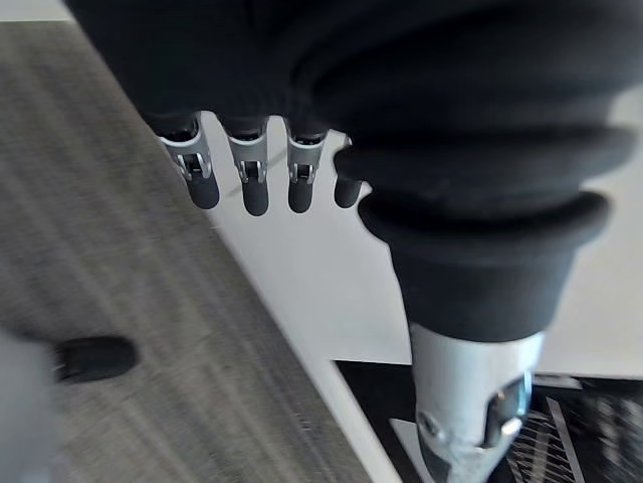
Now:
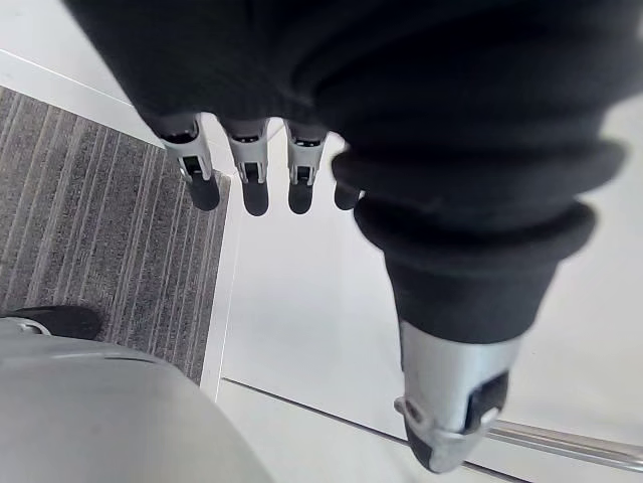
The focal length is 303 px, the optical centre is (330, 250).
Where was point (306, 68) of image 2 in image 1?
on the gripper
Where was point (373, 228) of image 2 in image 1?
on the gripper
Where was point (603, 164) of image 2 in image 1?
on the gripper
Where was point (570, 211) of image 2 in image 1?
on the gripper
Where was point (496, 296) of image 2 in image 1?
on the gripper
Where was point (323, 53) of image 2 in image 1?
on the gripper
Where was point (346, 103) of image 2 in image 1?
on the gripper
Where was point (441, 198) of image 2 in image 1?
on the gripper
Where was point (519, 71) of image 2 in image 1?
on the gripper
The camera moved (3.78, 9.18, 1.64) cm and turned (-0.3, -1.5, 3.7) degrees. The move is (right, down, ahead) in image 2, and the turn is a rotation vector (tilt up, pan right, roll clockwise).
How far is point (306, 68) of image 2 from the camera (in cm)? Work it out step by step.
Match in image 1: it moves with the camera, so can't triangulate
Depth by eye ≈ 5.9 cm
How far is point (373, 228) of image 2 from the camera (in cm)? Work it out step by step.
Match in image 1: it moves with the camera, so can't triangulate
Depth by eye ≈ 7.0 cm
